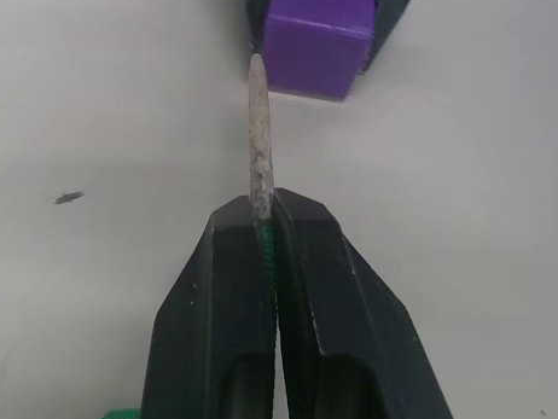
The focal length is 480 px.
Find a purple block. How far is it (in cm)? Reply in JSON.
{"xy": [318, 33], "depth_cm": 13.5}
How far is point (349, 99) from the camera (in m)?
0.153
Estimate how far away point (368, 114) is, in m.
0.150
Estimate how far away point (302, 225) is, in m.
0.076
